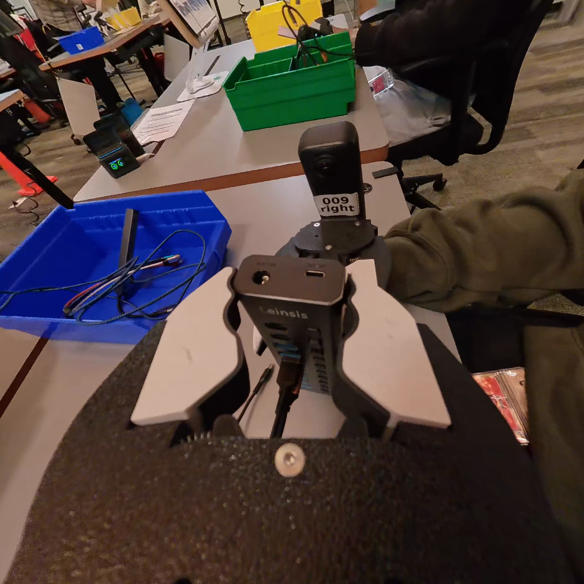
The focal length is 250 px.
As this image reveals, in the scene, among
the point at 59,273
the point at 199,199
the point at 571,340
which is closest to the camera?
the point at 571,340

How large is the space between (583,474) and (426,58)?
2.786 ft

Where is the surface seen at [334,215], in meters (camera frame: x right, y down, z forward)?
(0.043, -0.077, 0.244)

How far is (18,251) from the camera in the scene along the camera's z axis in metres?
0.363

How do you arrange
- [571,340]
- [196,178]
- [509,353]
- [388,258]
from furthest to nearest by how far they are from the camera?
1. [196,178]
2. [509,353]
3. [571,340]
4. [388,258]

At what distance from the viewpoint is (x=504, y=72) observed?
66.8 centimetres

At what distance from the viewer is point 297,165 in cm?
50.7

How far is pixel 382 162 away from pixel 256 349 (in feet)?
1.501

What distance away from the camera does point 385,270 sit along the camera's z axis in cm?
19.0

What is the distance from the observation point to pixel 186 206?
1.234 feet

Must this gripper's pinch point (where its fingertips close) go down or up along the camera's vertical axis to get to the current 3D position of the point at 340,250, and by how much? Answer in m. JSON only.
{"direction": "up", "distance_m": 0.025}

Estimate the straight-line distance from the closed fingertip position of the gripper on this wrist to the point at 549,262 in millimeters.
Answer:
292

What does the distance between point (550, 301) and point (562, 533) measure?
959 millimetres

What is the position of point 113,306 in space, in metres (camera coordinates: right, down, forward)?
(-0.292, 0.024, 0.401)

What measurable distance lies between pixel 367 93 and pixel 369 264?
65.0 centimetres

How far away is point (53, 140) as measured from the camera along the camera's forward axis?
11.229 feet

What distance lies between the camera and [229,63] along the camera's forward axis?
1.055 metres

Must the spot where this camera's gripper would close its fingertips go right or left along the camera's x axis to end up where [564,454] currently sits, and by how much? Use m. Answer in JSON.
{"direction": "right", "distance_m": 0.229}

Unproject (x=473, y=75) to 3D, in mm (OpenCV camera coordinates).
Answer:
(481, -573, 650)

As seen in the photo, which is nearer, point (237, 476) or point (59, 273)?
point (237, 476)

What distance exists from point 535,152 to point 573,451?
6.335 ft

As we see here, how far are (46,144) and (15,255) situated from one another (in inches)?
184.11

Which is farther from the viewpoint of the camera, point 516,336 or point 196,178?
point 196,178

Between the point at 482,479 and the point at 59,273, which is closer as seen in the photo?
the point at 482,479

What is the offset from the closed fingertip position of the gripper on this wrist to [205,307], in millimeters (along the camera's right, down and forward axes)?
(-33, 17, -47)

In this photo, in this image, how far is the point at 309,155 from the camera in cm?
18.5

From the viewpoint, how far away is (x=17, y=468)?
288mm
